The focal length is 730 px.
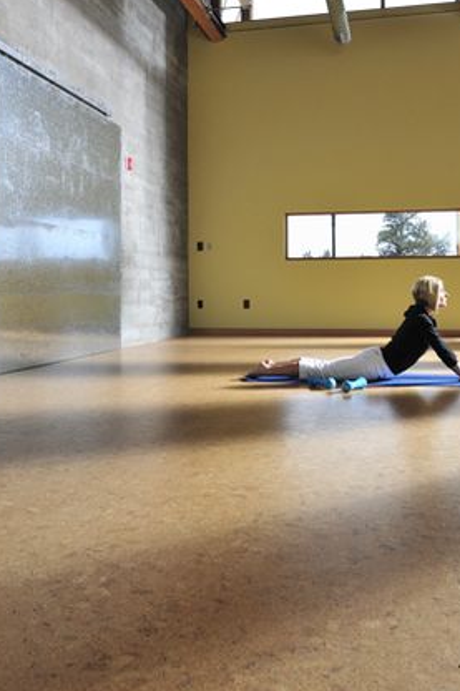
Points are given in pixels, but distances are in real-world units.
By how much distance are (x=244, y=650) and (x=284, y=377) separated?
167 inches

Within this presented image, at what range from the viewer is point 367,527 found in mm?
2206

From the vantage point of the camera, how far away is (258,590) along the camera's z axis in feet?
5.78

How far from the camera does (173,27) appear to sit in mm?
10957

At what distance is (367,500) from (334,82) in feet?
32.6

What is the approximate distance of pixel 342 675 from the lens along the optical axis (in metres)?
1.38

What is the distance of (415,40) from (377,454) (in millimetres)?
9489

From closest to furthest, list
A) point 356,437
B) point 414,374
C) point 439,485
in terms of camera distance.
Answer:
point 439,485 → point 356,437 → point 414,374

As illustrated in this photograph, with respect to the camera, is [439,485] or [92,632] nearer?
[92,632]

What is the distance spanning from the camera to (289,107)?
11341 millimetres

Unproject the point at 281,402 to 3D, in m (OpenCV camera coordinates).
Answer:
(0.33, 0.36, 4.63)

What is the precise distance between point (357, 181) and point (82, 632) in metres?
10.3

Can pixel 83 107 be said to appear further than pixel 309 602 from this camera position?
Yes

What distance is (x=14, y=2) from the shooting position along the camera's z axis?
251 inches

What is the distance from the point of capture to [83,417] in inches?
165

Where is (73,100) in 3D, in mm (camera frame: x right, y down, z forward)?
(-1650, -2593, 7559)

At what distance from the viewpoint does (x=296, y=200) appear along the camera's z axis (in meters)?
11.4

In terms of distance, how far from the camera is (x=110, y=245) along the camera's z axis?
8.62 meters

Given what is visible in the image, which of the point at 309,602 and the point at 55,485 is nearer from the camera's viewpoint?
the point at 309,602

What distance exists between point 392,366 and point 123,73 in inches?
227

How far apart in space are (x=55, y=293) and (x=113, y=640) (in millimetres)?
6035

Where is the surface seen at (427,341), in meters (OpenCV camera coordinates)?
(1.39, -0.03, 5.07)

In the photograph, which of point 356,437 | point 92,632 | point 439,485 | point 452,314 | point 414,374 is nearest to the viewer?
point 92,632
